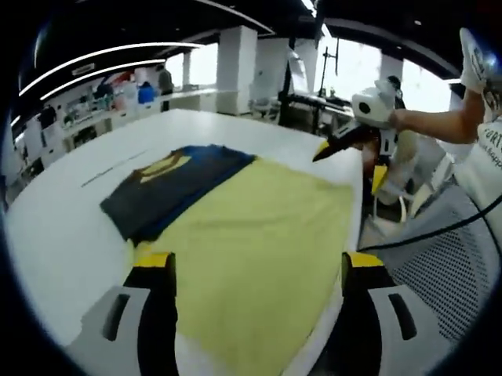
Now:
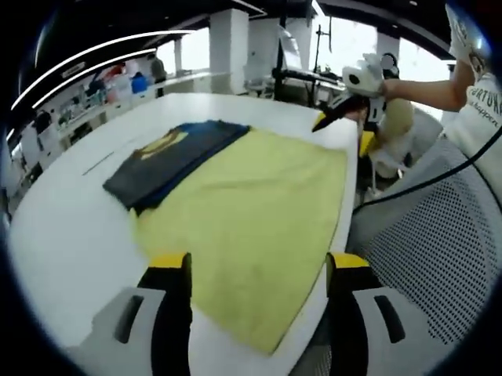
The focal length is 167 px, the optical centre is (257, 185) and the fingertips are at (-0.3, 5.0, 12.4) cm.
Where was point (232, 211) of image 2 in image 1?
[233, 254]
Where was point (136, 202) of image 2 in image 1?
[133, 232]
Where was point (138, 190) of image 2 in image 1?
[135, 218]
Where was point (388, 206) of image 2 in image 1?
[394, 251]
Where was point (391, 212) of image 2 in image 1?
[395, 258]
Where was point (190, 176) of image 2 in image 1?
[191, 209]
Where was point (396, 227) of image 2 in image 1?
[401, 271]
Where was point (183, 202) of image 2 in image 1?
[183, 238]
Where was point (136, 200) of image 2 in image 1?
[133, 230]
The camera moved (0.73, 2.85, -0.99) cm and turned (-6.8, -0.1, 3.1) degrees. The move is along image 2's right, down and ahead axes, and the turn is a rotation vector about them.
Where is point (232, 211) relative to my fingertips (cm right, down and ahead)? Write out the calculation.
Match in image 1: (233, 254)
Lens distortion: too large to triangulate
Estimated depth ~ 20.7 cm
Right of the camera ~ -3.2 cm
Down from the camera ~ 3.4 cm
From the fingertips = (right, down, depth) - fingertips = (-3.2, 3.4, 20.7) - (-0.3, 5.0, 12.4) = (-2.9, -1.6, 8.3) cm
Between the fingers? no
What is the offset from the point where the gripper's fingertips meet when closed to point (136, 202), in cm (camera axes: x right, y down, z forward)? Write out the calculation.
Match in image 1: (133, 232)
Lens distortion: too large to triangulate
Estimated depth ~ 19.6 cm
Right of the camera ~ -17.9 cm
Down from the camera ~ 2.5 cm
From the fingertips = (right, down, depth) - fingertips = (-17.9, 2.5, 19.6) - (-0.3, 5.0, 12.4) = (-17.6, -2.5, 7.2) cm
Between the fingers? no
